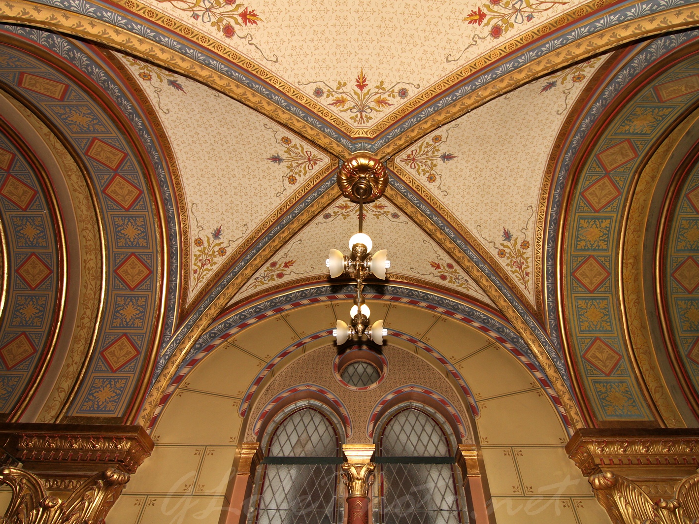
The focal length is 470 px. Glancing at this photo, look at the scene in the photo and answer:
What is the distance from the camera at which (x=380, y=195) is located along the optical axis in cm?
626

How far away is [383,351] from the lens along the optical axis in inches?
294

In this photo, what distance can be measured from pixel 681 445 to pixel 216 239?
655cm

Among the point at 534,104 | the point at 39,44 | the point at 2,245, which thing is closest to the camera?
the point at 39,44

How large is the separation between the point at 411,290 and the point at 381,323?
3.50m

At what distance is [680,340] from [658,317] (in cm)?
39

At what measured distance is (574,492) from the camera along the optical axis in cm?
542

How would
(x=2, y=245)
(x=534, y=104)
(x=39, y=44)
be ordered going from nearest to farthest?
(x=39, y=44) < (x=534, y=104) < (x=2, y=245)

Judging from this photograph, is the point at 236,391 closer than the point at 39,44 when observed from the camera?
No

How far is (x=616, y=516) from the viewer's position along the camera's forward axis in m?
5.02

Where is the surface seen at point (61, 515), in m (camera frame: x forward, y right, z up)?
(5.04, -3.03, -2.68)

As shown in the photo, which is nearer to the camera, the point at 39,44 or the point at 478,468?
the point at 39,44

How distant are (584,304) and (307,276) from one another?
434 cm

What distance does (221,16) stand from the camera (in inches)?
188

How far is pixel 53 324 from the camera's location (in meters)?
6.63

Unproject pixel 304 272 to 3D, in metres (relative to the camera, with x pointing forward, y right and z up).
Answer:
(8.00, -0.77, -0.17)

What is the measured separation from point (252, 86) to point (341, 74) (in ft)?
3.34

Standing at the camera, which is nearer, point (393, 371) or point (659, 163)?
point (659, 163)

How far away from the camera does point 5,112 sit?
5.79m

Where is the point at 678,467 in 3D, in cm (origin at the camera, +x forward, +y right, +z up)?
(526, 377, -235)

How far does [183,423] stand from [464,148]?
5.25 m

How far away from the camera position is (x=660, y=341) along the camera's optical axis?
6257 millimetres

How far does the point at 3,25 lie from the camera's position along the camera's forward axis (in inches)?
172
